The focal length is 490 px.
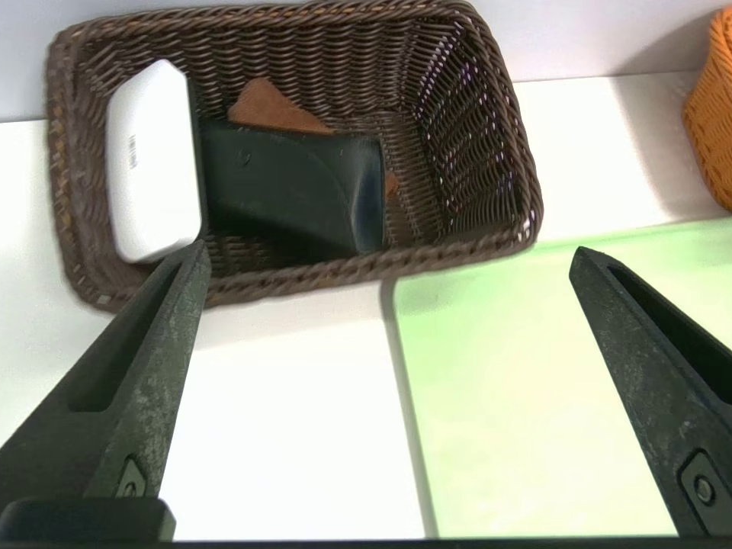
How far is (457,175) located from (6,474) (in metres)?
0.37

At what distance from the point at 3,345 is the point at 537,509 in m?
0.41

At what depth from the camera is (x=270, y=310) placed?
15.16 inches

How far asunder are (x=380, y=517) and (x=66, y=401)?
0.32 metres

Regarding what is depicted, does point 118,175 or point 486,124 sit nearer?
point 118,175

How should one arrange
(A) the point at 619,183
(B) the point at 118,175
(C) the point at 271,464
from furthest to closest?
(A) the point at 619,183, (C) the point at 271,464, (B) the point at 118,175

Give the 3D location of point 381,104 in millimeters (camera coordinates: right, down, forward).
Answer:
(14, -150, 433)

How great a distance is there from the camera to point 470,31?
36.4cm

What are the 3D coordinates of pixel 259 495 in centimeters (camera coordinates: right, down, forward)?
(-7.5, 15.6, 34.3)

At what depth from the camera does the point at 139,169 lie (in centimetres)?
31.2

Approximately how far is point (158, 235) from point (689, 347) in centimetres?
28.5

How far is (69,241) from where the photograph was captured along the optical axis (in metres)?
0.28

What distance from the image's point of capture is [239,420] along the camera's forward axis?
0.36 metres

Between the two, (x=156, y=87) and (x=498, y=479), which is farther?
(x=498, y=479)

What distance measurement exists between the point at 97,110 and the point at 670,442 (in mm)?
366

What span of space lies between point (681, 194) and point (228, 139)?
0.42 metres

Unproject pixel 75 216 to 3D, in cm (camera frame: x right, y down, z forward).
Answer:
(-17.2, -3.4, 28.7)

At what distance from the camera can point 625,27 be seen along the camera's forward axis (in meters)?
0.42

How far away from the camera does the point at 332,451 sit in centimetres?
35.8

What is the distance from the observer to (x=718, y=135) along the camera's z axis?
17.41 inches

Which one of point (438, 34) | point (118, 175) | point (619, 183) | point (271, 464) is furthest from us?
point (619, 183)

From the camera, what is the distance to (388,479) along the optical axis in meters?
0.36

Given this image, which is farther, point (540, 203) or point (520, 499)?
point (520, 499)
